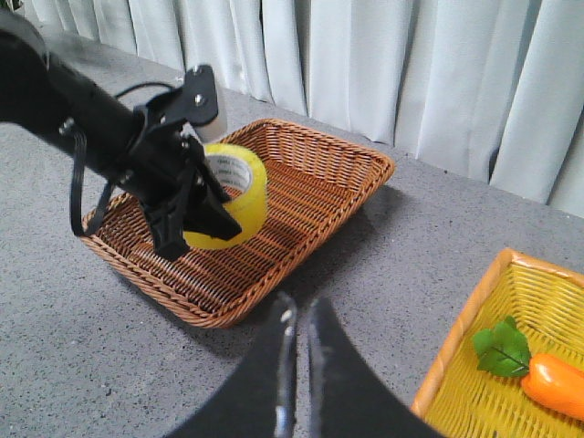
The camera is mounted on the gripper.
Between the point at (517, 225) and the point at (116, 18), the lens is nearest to the point at (517, 225).
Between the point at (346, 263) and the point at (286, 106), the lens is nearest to the point at (346, 263).
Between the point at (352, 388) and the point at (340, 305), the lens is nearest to the point at (352, 388).
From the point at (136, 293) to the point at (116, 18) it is 83.7 centimeters.
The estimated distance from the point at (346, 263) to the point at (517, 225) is 23.2 centimeters.
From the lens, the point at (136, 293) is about 50.8 centimeters away.
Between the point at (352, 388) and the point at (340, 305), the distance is 42.0 centimeters.
